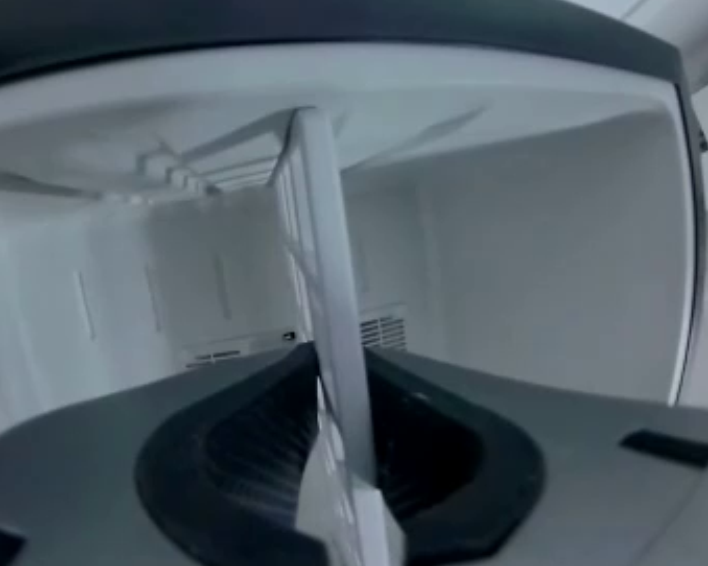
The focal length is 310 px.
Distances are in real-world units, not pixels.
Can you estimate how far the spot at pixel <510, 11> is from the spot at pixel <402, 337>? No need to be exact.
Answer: It's about 28 cm.
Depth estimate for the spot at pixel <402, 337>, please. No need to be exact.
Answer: Around 31 cm.
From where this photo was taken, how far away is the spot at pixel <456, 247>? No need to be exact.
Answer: I'd estimate 26 cm.
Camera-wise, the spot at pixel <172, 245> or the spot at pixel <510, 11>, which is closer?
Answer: The spot at pixel <510, 11> is in front.
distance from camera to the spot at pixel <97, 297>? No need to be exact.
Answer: Maybe 22 cm.
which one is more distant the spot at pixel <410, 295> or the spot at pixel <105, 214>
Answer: The spot at pixel <410, 295>.
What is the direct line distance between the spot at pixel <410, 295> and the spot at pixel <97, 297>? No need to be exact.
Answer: It's about 28 cm.
